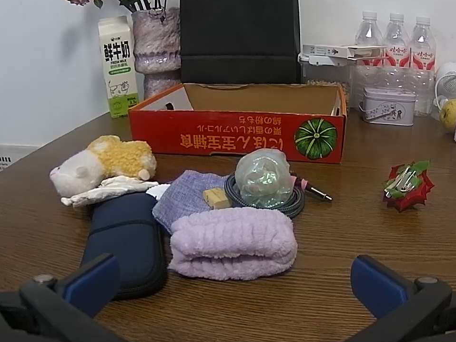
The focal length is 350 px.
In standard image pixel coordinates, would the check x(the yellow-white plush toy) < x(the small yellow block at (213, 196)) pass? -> yes
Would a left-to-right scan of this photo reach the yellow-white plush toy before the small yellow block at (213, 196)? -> yes
